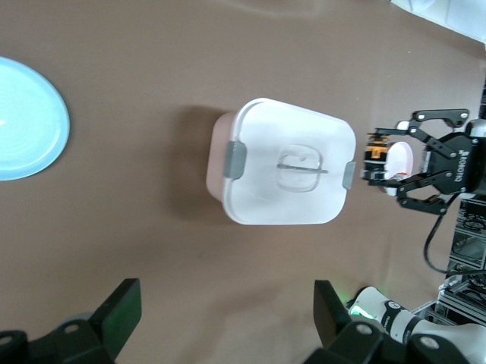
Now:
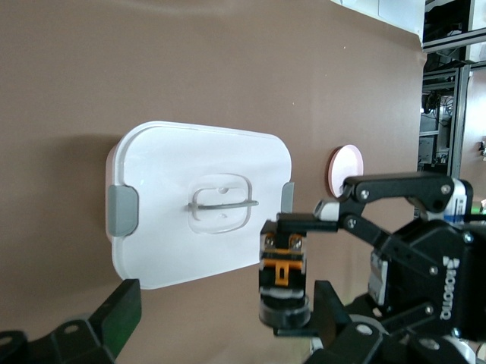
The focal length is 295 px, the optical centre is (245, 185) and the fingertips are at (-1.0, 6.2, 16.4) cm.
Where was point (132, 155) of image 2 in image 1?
[247, 120]
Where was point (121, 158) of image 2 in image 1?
[239, 121]
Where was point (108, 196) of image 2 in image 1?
[227, 149]
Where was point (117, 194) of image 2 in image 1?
[233, 147]
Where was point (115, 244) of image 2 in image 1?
[227, 184]
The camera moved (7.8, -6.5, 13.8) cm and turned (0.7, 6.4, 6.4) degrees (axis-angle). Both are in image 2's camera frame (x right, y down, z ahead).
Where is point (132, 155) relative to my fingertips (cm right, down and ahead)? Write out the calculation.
Match in image 1: (247, 120)
Lens distortion: small
Without the rotation = (247, 120) rotated by (-0.7, -6.4, -6.4) degrees = (207, 125)
Parallax in x = 207 − 132 = 75 px
Pixels from centre = 207 − 245 = -38 px
Depth = (focal length × move right − pixels from centre × move ahead) / parallax = (295 × 7.8 − (-38) × 13.8) / 75 = (2301 − (-524.4)) / 75 = 2825.4 / 75 = 37.7 cm
Right of the camera = (x − centre x) × depth / focal length = (132 − 245) × 37.7 / 295 = -14.4 cm
Down from the camera = (y − centre y) × depth / focal length = (155 − 185) × 37.7 / 295 = -3.8 cm
Offset = (right, down, depth) − fingertips = (-14.4, -3.8, 37.7) − (-1.0, 6.2, 16.4) = (-13.4, -10.0, 21.3) cm
Between the fingers? no
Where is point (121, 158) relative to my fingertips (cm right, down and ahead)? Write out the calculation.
Match in image 1: (239, 121)
Lens distortion: small
Without the rotation = (239, 121) rotated by (-0.7, -6.4, -6.4) degrees = (199, 127)
Parallax in x = 199 − 121 = 78 px
Pixels from centre = 199 − 245 = -46 px
Depth = (focal length × move right − pixels from centre × move ahead) / parallax = (295 × 7.8 − (-46) × 13.8) / 78 = (2301 − (-634.8)) / 78 = 2935.8 / 78 = 37.6 cm
Right of the camera ≈ -16.0 cm
Down from the camera ≈ -3.4 cm
Offset = (right, down, depth) − fingertips = (-16.0, -3.4, 37.6) − (-1.0, 6.2, 16.4) = (-15.0, -9.6, 21.2) cm
Between the fingers? no
